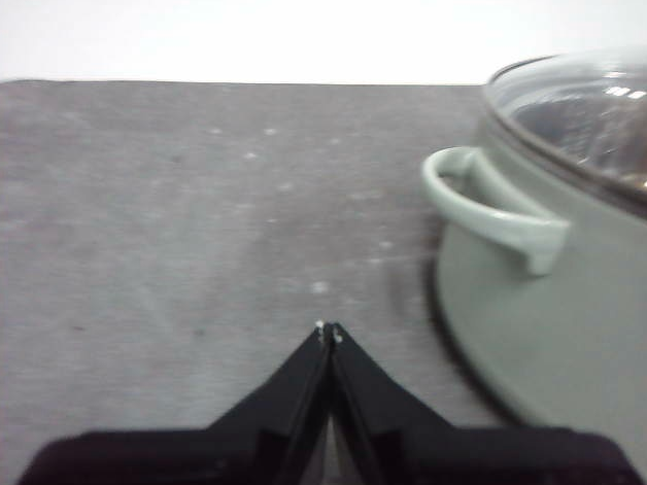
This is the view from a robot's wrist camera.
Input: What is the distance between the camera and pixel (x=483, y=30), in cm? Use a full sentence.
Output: Looking through the camera, pixel (x=483, y=30) is about 70.1 centimeters away.
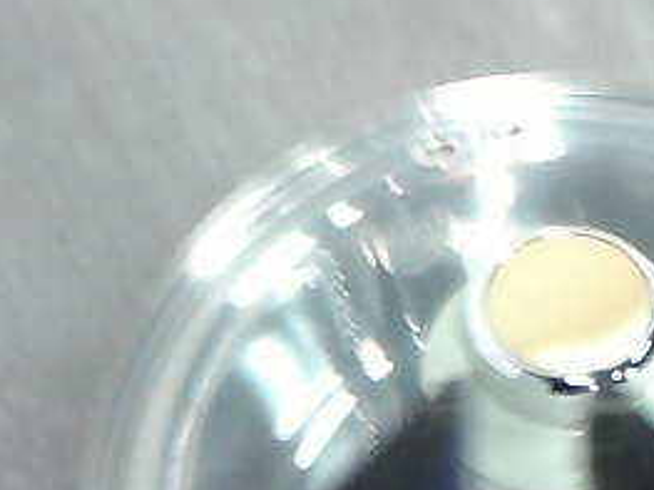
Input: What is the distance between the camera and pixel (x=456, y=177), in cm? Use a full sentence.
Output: Looking through the camera, pixel (x=456, y=177) is about 36.0 centimeters away.
